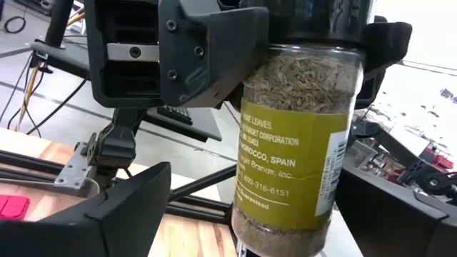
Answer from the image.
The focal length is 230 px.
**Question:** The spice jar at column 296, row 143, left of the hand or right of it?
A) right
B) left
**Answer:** A

